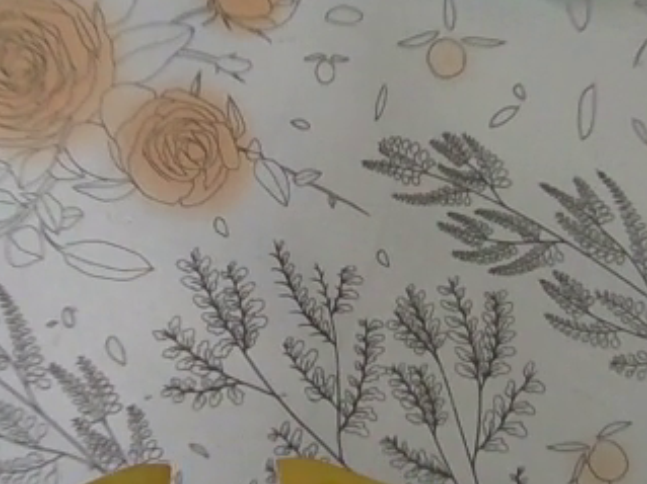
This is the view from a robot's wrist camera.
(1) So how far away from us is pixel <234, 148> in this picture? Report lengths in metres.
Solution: 0.181 metres.
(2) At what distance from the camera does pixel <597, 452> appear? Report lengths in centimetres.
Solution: 19.3 centimetres.
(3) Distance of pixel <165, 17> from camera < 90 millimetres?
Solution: No.
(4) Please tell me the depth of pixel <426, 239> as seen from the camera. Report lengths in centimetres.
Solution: 18.8 centimetres.
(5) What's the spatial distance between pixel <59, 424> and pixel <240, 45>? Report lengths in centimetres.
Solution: 9.6 centimetres.
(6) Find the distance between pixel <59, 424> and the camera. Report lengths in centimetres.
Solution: 17.6 centimetres.
